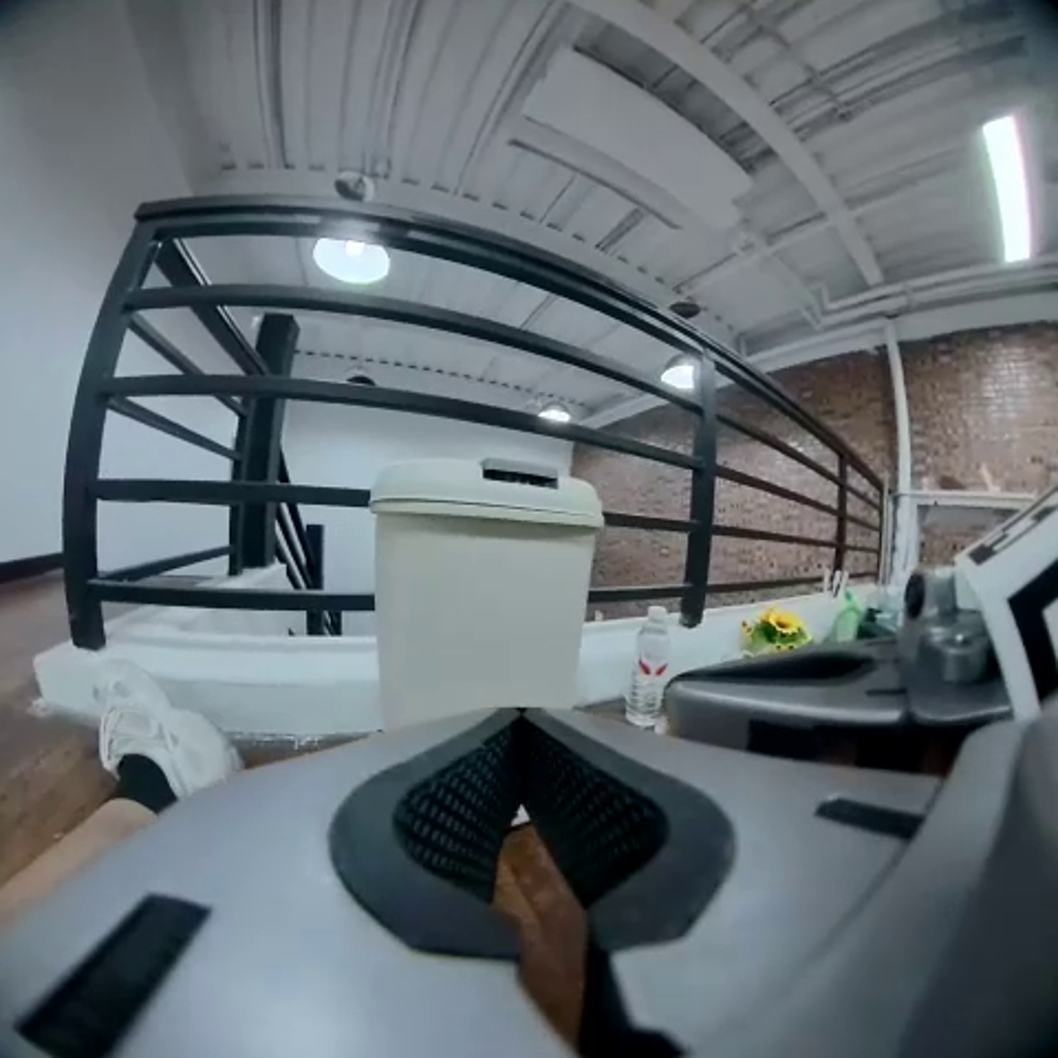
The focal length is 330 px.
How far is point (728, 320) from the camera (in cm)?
283.4
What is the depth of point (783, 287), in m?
2.180
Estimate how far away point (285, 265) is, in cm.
244.1
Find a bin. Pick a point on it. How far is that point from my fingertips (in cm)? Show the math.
Where the fingertips would meet: pixel (537, 694), depth ≈ 11.0 cm
Bin: pixel (479, 585), depth ≈ 24.8 cm
Ahead = object depth - fingertip depth = 24.8 - 11.0 = 13.8 cm
Right of the fingertips ≈ -3.5 cm
Down from the fingertips ≈ -2.1 cm
Distance = √(ahead² + right² + down²) = √(13.8² + (-3.5)² + (-2.1)²) = 14.4 cm
